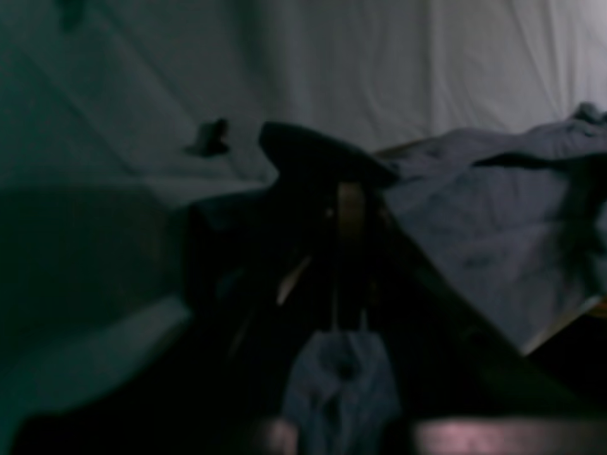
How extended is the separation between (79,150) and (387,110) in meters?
0.150

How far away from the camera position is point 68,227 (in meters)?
0.123

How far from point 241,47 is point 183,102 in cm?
3.6

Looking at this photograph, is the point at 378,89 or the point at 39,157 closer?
the point at 39,157

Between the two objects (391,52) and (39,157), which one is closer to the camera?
(39,157)

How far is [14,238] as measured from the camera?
0.116 meters

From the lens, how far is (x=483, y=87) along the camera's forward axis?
255 millimetres

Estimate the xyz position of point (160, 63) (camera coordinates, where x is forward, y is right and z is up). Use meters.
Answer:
(0.134, -0.051, 0.060)

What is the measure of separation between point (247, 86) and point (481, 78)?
0.198 metres

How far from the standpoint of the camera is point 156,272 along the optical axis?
0.452 feet

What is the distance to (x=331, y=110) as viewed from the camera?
0.581 feet

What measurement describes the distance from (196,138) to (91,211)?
0.045 meters

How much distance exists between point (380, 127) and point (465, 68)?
0.107 m

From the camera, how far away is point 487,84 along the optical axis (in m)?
0.258

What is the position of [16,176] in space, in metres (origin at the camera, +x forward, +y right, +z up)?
(0.115, -0.086, 0.015)

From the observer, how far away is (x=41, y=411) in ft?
0.397

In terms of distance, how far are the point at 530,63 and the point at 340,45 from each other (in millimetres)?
236

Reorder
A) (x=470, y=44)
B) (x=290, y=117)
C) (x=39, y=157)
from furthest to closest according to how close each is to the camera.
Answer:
(x=470, y=44) > (x=290, y=117) > (x=39, y=157)

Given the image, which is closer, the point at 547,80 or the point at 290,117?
the point at 290,117

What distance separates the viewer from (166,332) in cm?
14.0

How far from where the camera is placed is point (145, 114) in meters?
0.132

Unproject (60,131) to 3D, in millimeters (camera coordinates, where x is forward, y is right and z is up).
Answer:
(120, -77, 31)

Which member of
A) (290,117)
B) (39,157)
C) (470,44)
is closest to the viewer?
(39,157)
